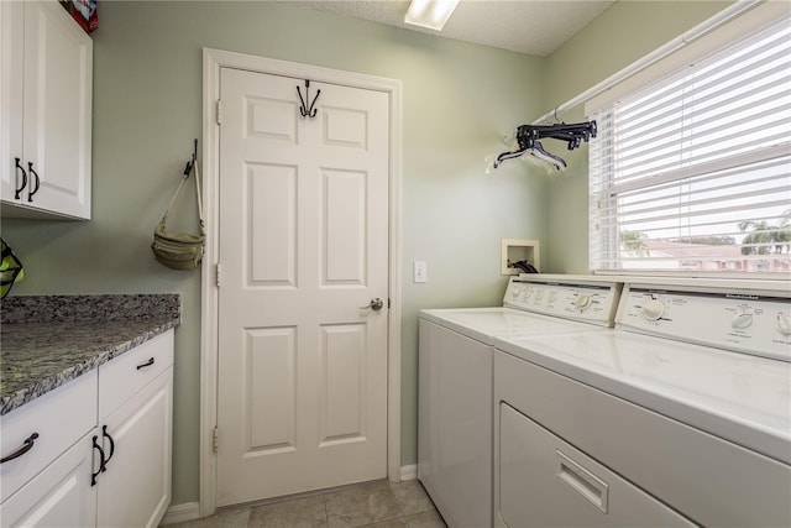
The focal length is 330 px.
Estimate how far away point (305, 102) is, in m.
1.703
